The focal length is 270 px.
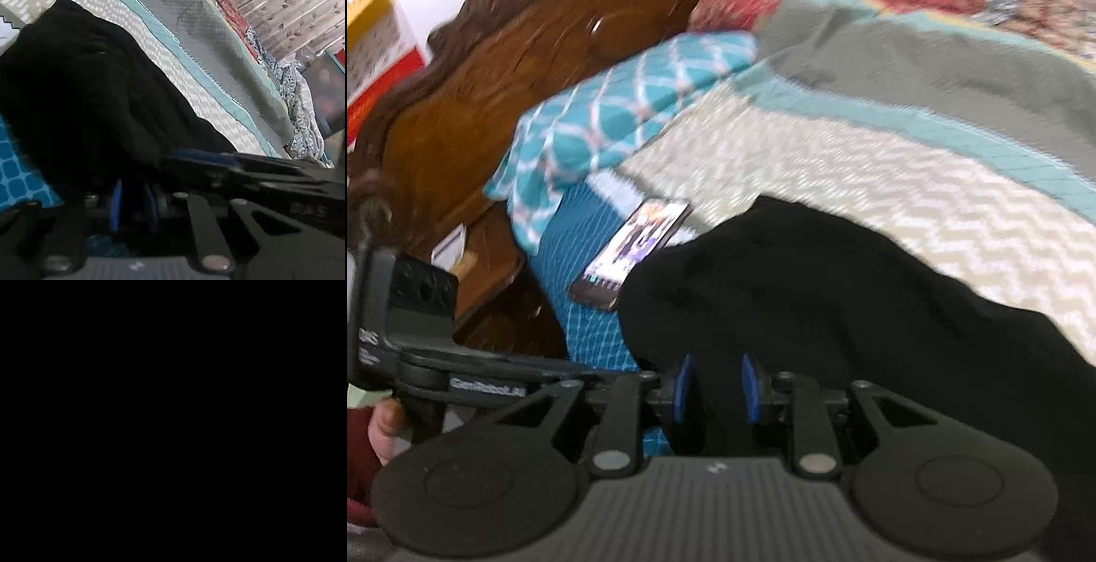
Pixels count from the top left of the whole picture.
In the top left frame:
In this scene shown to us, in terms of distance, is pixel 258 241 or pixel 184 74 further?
pixel 184 74

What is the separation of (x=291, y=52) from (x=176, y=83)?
4.585ft

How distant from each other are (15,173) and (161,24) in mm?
498

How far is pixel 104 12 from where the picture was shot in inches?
13.34

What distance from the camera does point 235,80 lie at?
2.590ft

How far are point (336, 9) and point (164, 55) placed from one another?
1.45 m

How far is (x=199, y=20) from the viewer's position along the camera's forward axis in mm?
669

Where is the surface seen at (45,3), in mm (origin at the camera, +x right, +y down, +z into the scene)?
(-130, -143, 231)

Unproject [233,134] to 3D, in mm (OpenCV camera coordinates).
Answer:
(129, -10, 562)

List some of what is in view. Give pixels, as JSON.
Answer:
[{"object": "black pants", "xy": [87, 96]}]

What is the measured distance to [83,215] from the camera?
8.3 centimetres

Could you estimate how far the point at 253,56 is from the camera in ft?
3.10

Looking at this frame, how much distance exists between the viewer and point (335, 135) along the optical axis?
1.11 metres

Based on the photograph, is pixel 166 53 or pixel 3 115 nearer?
pixel 3 115

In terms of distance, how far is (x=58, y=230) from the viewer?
0.07 metres

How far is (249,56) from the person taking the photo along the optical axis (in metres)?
0.83

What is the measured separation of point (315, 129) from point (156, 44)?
997 mm

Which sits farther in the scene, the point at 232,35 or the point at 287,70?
the point at 287,70
